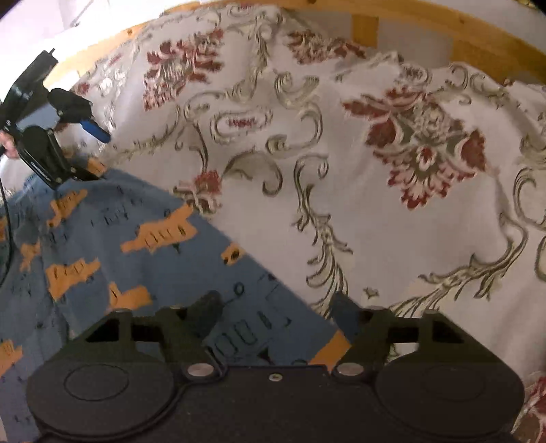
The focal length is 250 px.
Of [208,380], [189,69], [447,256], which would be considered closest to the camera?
[208,380]

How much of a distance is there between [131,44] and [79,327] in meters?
0.50

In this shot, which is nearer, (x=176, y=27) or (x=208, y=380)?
(x=208, y=380)

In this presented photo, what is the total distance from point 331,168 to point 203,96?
208mm

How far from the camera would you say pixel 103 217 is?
0.24 m

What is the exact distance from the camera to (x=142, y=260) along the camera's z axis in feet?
0.64

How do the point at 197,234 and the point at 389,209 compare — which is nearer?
the point at 389,209

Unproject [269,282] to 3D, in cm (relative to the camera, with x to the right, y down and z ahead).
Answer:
(-0.5, 3.3, 17.5)

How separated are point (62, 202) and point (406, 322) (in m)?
0.41

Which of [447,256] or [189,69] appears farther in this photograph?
[189,69]

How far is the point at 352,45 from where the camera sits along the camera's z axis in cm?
33.6

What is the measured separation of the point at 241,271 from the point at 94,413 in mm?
152

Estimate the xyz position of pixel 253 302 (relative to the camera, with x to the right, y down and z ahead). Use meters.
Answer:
(-0.016, 0.045, 0.165)

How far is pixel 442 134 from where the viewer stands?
0.528 ft

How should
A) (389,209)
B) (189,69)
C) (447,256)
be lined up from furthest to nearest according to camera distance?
(189,69) → (389,209) → (447,256)

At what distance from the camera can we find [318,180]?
8.10 inches

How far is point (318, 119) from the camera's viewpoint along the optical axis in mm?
213

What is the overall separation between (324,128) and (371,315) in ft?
0.56

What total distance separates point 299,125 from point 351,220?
0.339 ft

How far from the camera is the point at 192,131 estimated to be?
0.27 m

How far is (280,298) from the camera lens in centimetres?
16.5

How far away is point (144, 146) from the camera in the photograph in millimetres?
298

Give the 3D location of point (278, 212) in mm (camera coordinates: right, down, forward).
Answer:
(2, -19, 216)
